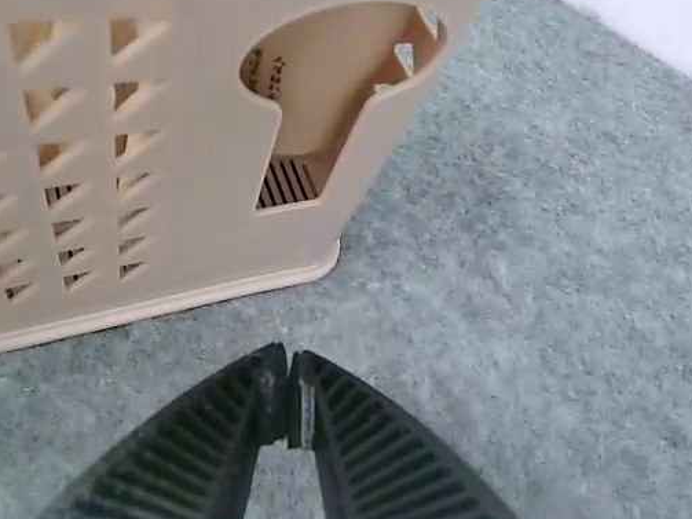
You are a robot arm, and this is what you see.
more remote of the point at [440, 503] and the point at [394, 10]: The point at [394, 10].
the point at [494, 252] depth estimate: 0.260 m.
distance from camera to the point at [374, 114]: 0.153 m.
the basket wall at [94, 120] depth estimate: 0.117 m.
